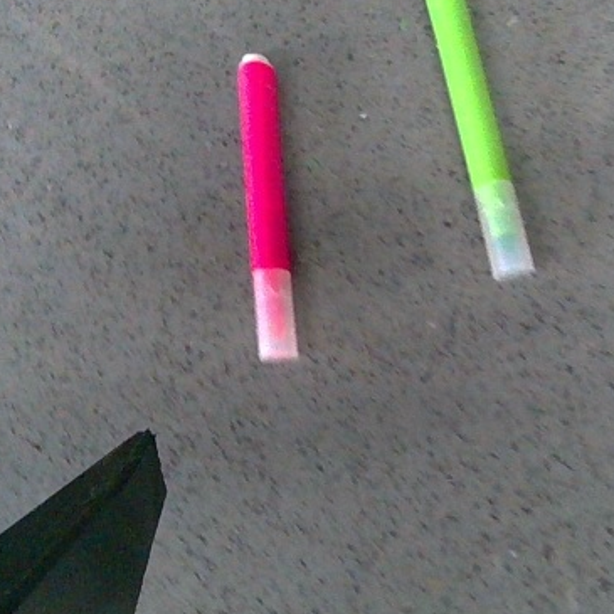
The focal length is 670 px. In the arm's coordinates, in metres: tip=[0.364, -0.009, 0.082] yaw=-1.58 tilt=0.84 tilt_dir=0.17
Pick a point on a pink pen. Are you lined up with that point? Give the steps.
Pink pen: pixel (258, 84)
Going straight down, the gripper lands at: (474, 488)
Offset right in the picture ≈ -0.085 m
Offset up in the picture ≈ 0.164 m
Picture right, in the arm's axes = (cos(yaw), sin(yaw)) = (cos(-1.58), sin(-1.58)) = (-0.009, -1.000)
Picture up, in the arm's axes = (-sin(yaw), cos(yaw)) = (1.000, -0.009)
Move = offset right × picture right + offset up × picture up = -0.085 × (-0.009, -1.000) + 0.164 × (1.000, -0.009) = (0.165, 0.084) m
New position = tip + move = (0.364, -0.009) + (0.165, 0.084) = (0.529, 0.075) m
Length of the move = √(0.165² + 0.084²) = 0.185 m
Lined up (within 0.02 m)? 0.185 ≥ 0.02, so no
